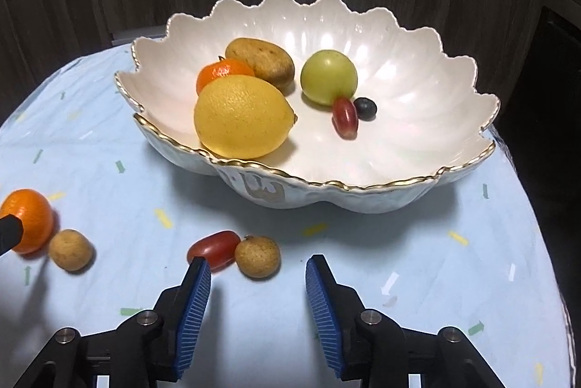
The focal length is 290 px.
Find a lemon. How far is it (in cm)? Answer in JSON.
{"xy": [244, 116], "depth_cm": 15.7}
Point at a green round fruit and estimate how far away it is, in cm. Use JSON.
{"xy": [328, 77], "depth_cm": 20.5}
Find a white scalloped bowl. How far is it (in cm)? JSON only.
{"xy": [424, 139], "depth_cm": 18.9}
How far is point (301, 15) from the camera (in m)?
0.28
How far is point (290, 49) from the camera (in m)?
0.28
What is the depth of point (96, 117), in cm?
24.3
